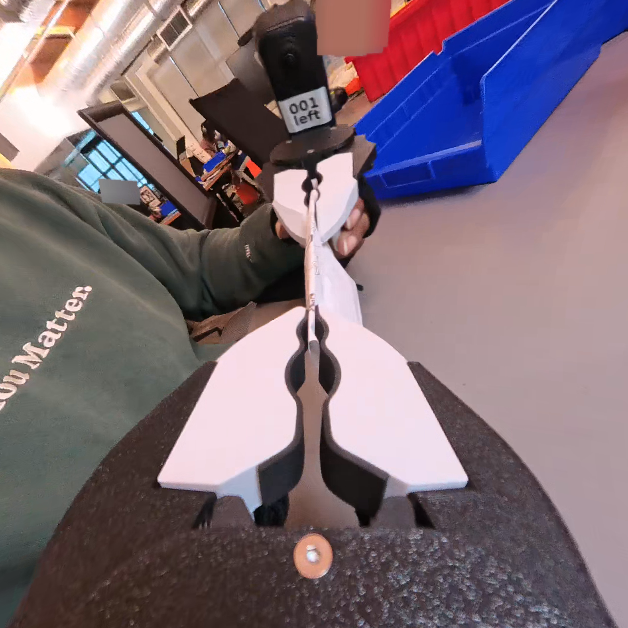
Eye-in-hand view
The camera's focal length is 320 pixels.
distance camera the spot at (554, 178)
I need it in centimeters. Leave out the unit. 30.7
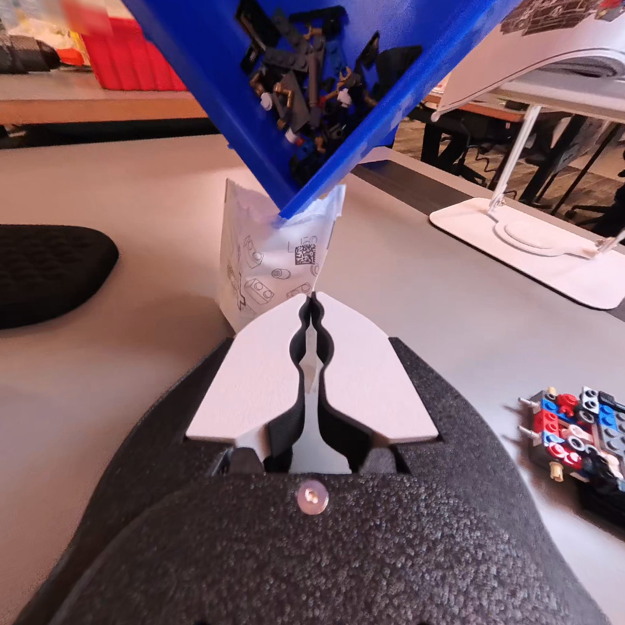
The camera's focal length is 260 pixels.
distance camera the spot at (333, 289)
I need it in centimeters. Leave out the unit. 25.7
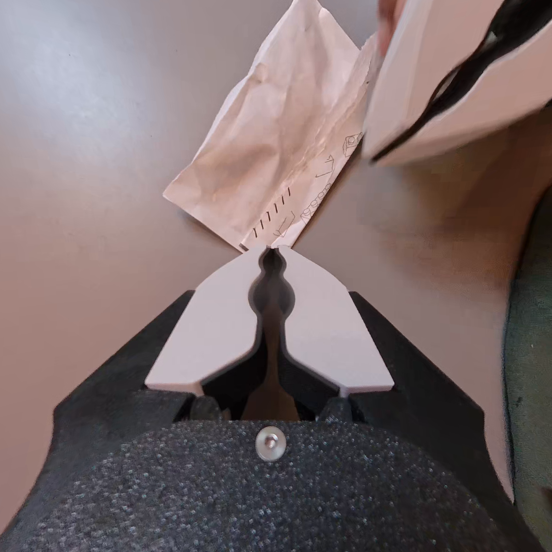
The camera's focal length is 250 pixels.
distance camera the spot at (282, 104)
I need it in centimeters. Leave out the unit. 12.1
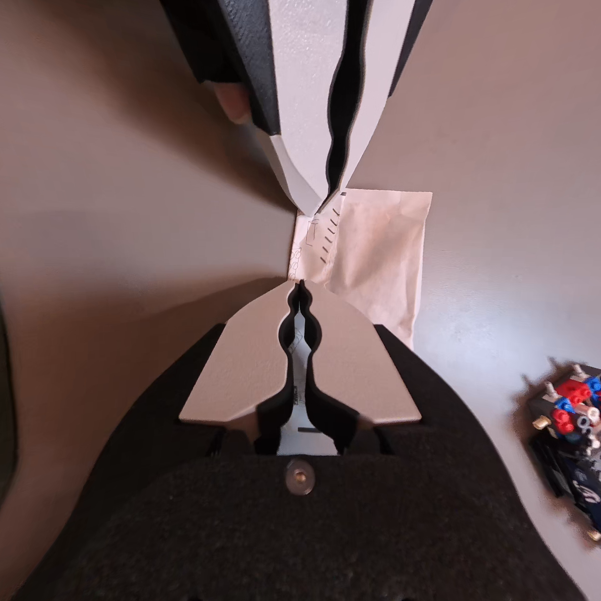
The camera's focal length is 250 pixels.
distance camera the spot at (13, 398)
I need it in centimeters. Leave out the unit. 13.1
